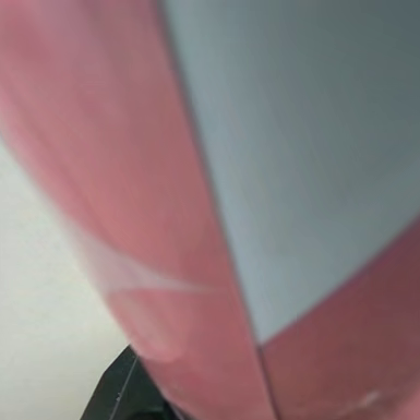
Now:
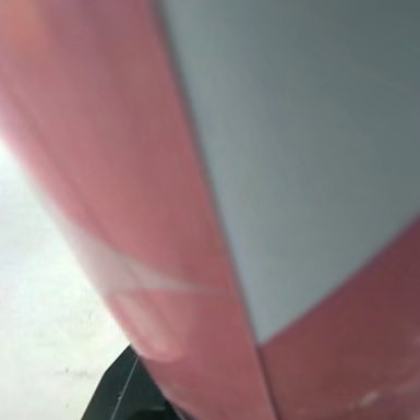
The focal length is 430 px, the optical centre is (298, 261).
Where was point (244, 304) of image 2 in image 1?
moved
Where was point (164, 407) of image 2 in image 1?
on the gripper
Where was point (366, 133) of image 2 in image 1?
out of view
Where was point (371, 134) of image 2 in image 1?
out of view
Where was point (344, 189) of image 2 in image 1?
out of view
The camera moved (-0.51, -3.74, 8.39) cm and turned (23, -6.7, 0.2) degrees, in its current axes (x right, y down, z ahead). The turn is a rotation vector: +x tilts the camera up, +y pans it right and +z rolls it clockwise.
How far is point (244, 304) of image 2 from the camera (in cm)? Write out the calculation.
Same point in image 1: it moved, so can't triangulate
Depth: about 5.6 cm
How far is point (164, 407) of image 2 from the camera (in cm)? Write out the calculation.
Same point in image 1: it moves with the camera, so can't triangulate
Depth: about 6.3 cm
